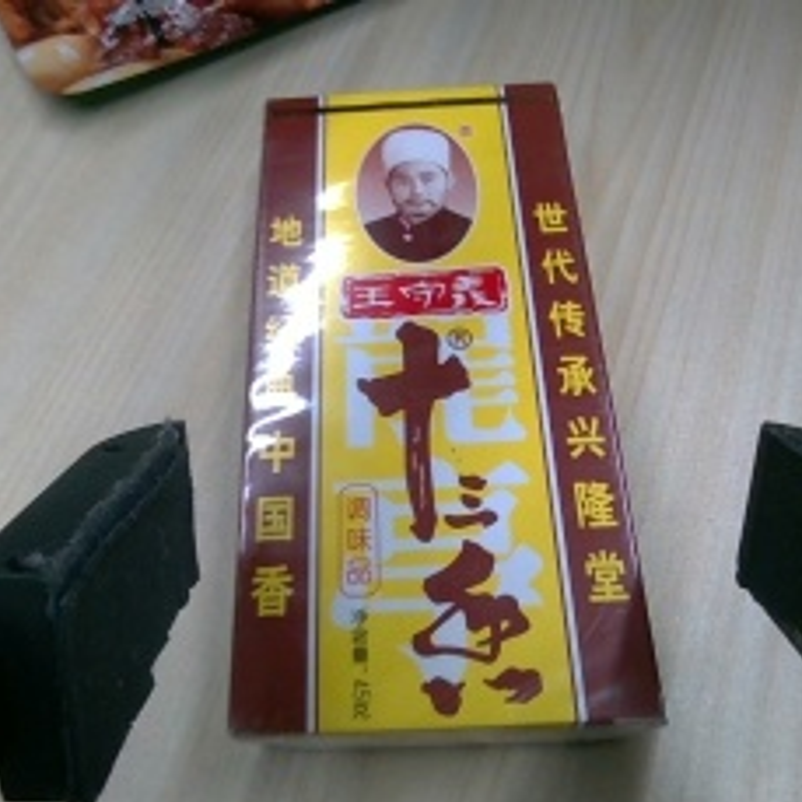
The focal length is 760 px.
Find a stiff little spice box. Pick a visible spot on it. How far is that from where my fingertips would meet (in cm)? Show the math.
Where the fingertips would meet: pixel (472, 463), depth ≈ 11.2 cm
Stiff little spice box: pixel (443, 621), depth ≈ 10.5 cm
Ahead = object depth - fingertip depth = 10.5 - 11.2 = -0.7 cm
Right of the fingertips ≈ -0.5 cm
Down from the fingertips ≈ 2.1 cm
Total distance = sqrt(ahead^2 + right^2 + down^2) = sqrt((-0.7)^2 + (-0.5)^2 + 2.1^2) = 2.3 cm
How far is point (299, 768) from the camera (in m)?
0.120
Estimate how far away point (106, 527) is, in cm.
7.2
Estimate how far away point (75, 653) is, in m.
0.065
